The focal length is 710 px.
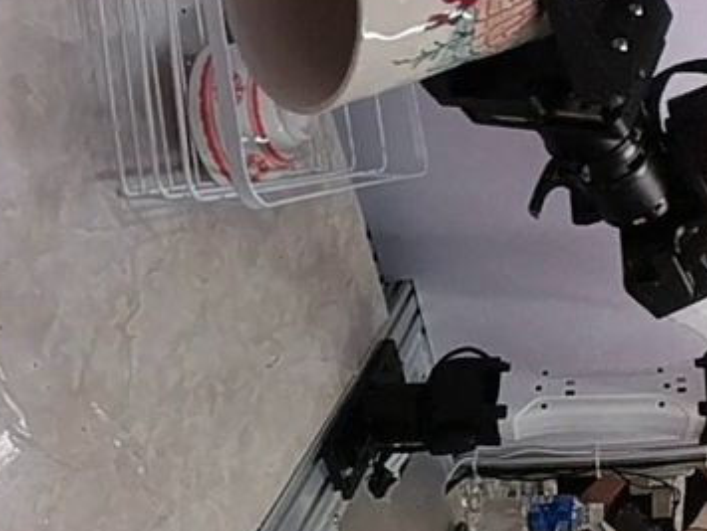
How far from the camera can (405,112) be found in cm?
76.0

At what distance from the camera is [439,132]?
0.77 metres

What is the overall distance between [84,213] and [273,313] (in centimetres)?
22.1

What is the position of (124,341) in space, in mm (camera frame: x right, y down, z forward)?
(-140, 47, 414)

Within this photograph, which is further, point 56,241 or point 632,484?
point 632,484

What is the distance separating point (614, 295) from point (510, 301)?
4.93 inches

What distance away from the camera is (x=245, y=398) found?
0.53 meters

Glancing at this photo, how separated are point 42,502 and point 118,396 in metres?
0.09

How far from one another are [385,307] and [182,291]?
1.197ft

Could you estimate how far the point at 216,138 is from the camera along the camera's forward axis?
0.46 m

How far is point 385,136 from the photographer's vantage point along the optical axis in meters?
0.78

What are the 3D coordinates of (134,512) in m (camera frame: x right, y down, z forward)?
(-0.133, 0.155, 0.404)

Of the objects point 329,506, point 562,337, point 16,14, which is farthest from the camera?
point 562,337

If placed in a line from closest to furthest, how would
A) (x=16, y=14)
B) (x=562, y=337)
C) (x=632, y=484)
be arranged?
(x=16, y=14) < (x=562, y=337) < (x=632, y=484)

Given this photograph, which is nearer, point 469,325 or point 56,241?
point 56,241

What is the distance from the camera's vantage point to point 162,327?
1.478 ft

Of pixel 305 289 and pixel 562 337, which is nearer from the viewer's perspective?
pixel 305 289

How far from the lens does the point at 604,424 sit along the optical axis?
1.980 feet

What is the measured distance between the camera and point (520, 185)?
2.514 ft

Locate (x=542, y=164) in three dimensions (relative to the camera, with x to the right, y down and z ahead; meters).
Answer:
(0.208, -0.109, 0.748)

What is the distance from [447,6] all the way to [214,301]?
324 mm

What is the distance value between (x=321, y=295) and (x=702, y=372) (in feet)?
1.19

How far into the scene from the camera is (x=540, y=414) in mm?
619
